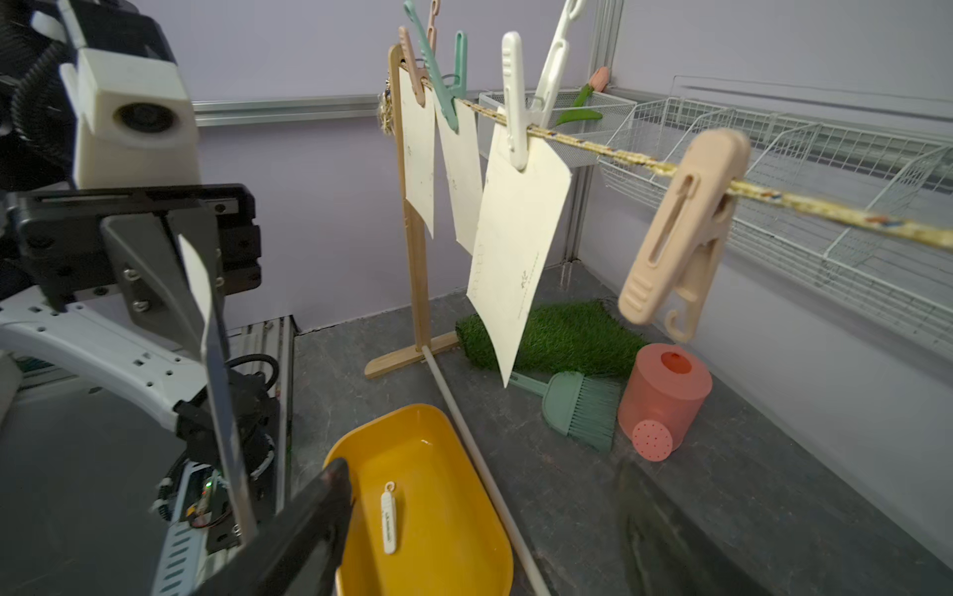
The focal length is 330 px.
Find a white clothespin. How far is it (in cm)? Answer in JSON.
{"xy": [521, 116], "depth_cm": 18.0}
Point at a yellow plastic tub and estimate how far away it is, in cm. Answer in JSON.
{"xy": [454, 555], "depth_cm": 39.0}
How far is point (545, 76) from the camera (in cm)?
17.7
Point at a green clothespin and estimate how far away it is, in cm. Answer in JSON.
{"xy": [444, 92], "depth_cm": 25.6}
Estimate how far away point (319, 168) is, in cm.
60.1
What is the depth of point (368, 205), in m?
0.665
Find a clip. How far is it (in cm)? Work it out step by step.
Location: (683, 245)
Opposite edges: (654, 217), (725, 242)
Size in pixels = sqrt((725 - 654)^2 + (242 - 217)^2) = 75 px
Actual size: about 2.2 cm
Depth = focal length * actual size / size in pixels = 330 * 2.2 / 75 = 9.7 cm
